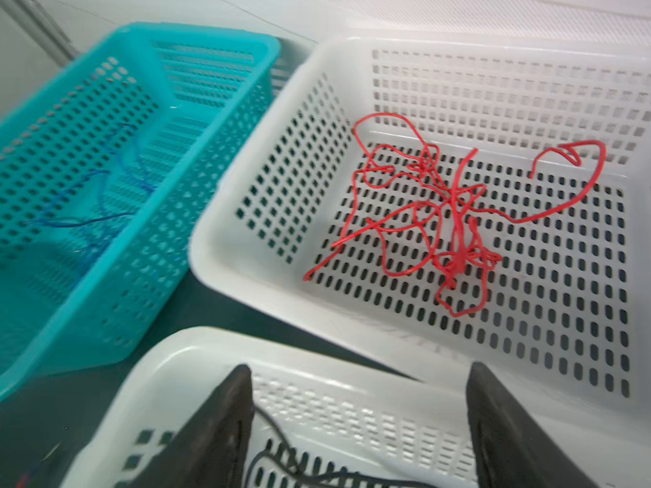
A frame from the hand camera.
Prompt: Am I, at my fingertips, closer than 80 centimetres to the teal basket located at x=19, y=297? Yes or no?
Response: Yes.

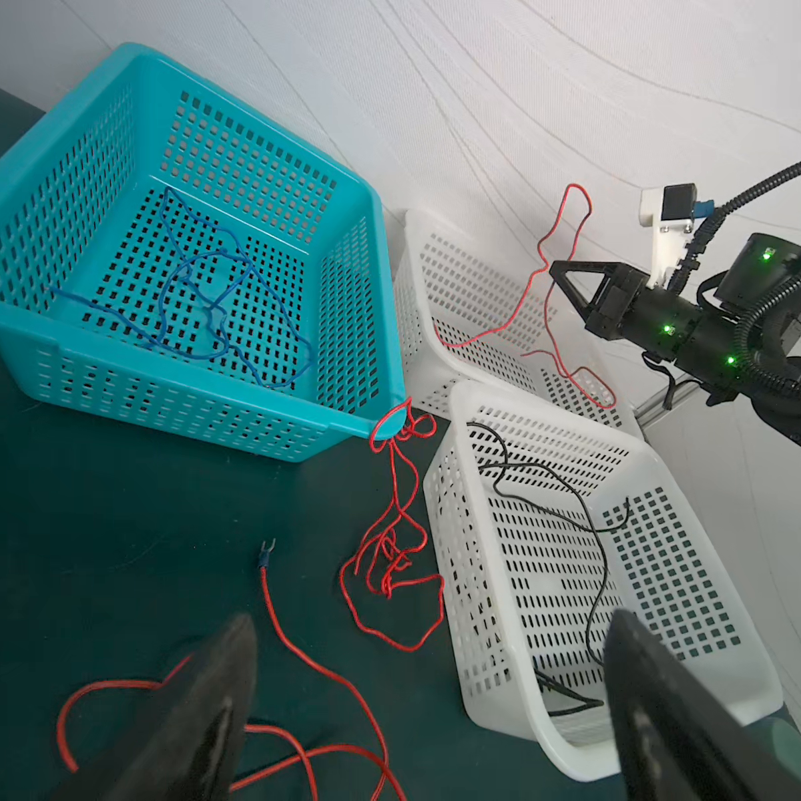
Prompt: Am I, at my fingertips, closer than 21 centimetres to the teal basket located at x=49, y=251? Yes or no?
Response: No.

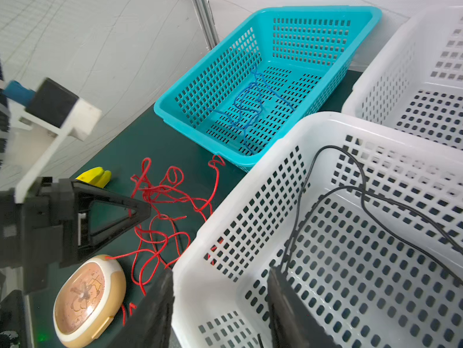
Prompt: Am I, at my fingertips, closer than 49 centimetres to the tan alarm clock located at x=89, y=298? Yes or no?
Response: Yes.

